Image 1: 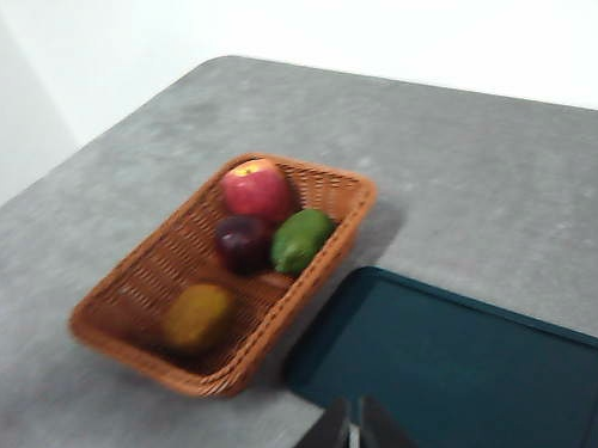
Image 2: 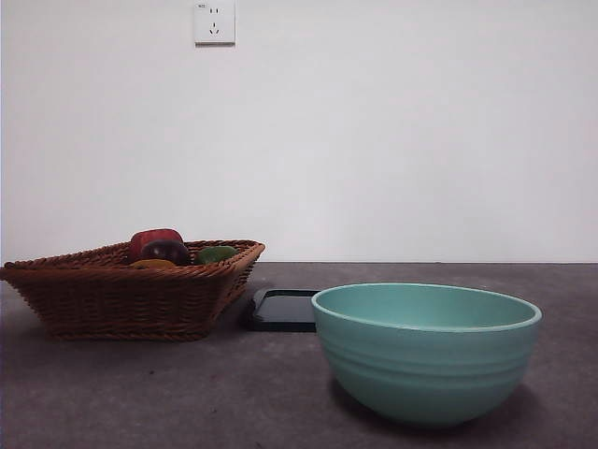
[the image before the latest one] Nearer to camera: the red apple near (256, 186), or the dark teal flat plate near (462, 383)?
the dark teal flat plate
